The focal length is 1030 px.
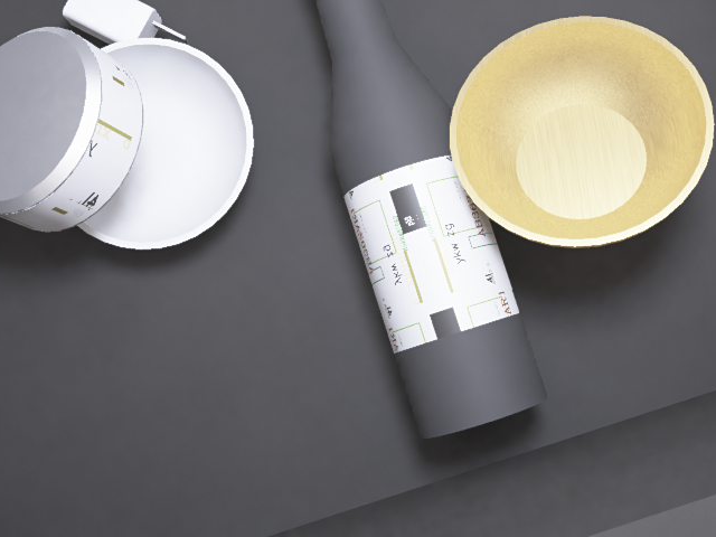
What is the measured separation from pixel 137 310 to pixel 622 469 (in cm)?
25.2

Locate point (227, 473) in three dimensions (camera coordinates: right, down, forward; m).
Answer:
(-0.062, 0.098, 0.494)

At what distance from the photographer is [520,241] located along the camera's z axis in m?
0.500

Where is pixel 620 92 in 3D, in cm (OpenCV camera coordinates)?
(12.1, -8.1, 47.0)

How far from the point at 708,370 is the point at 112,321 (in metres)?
0.289

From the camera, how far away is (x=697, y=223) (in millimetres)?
498

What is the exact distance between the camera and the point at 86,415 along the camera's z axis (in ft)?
1.638

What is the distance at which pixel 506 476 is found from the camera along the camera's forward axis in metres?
0.434

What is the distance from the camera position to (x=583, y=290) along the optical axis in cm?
49.7

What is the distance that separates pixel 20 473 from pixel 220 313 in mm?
122

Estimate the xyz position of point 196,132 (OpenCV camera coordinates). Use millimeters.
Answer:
(-79, -67, 506)

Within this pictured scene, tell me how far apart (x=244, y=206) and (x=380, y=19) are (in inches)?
4.42

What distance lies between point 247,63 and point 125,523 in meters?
0.231

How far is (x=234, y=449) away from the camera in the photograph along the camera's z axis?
1.625ft

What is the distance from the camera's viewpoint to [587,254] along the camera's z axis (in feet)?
1.635

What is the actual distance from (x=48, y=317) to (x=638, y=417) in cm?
28.7

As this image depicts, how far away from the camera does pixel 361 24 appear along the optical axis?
466mm

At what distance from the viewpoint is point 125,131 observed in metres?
0.436
